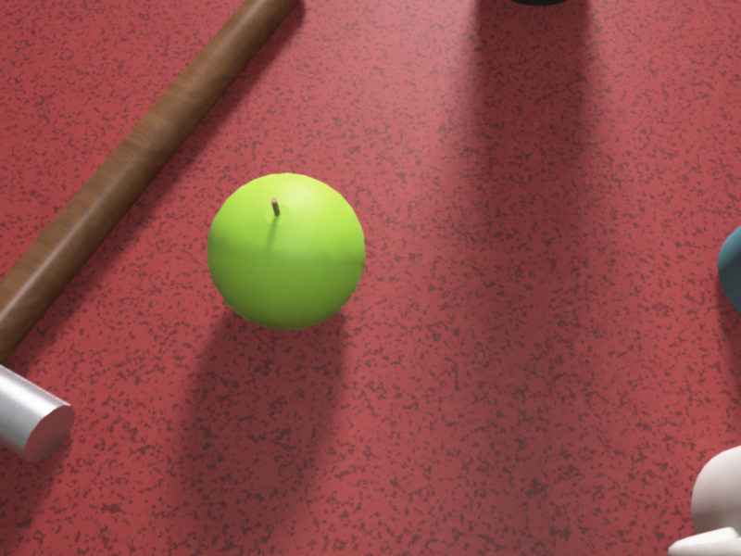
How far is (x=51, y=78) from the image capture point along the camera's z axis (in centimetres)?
36.4

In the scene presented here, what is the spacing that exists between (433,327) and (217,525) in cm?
13.2

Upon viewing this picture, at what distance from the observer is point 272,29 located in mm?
366

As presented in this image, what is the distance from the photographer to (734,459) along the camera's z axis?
0.788 ft

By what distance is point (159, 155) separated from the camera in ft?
1.04

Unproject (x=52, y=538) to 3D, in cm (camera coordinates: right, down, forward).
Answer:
(-13.4, 11.0, 25.0)

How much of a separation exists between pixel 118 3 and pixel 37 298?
0.736 feet

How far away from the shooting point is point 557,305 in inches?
11.71

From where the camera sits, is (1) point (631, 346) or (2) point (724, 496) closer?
(2) point (724, 496)

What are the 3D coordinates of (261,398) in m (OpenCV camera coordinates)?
(-0.051, 0.056, 0.277)

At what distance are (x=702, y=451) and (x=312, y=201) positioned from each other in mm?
206

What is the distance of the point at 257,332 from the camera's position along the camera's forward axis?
11.46 inches

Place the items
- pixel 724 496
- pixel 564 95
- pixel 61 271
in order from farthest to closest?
pixel 564 95, pixel 61 271, pixel 724 496

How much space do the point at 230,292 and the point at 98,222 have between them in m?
0.10

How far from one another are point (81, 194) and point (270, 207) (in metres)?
0.12

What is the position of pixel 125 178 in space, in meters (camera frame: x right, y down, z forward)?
(-0.126, -0.051, 0.304)

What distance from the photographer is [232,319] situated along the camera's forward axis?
11.58 inches

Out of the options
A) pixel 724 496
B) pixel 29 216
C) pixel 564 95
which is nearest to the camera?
pixel 724 496

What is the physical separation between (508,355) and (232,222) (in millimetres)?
143

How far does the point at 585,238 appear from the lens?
0.31 meters

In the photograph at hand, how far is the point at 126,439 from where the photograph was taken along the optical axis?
0.880ft

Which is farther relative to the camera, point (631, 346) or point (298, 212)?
point (631, 346)

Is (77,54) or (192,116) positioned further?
(77,54)
